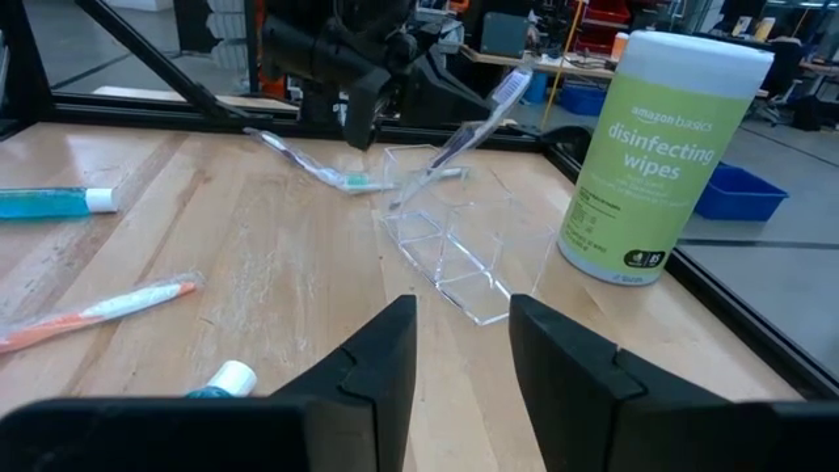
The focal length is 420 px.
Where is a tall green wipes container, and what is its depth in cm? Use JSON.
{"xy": [686, 84], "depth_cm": 30.9}
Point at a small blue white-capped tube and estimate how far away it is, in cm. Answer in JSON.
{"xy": [59, 202], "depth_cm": 37.2}
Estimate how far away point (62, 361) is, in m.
0.26
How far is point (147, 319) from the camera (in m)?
0.29
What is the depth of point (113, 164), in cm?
47.8
